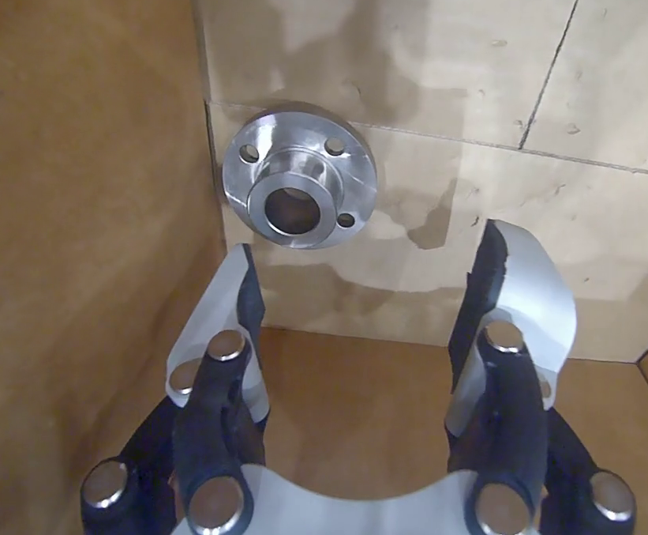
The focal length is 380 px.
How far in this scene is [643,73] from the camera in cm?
12.4

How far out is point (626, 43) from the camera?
119 millimetres

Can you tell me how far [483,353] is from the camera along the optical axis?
0.268 feet

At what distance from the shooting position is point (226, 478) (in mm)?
65

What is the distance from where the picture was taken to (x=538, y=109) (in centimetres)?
13.9

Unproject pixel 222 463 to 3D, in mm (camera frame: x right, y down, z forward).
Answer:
(-18, 35, 70)

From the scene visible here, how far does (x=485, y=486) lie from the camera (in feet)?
0.194

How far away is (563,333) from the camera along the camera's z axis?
0.294 ft

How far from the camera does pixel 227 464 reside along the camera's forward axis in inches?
2.73

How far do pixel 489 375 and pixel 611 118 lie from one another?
13.2 cm

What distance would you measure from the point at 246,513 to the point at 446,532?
0.031 metres

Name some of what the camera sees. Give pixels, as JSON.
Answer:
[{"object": "flange", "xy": [352, 182]}, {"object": "box", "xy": [34, 164]}]

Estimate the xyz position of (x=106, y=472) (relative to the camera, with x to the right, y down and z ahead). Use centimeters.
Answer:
(-4.3, 4.1, 7.9)
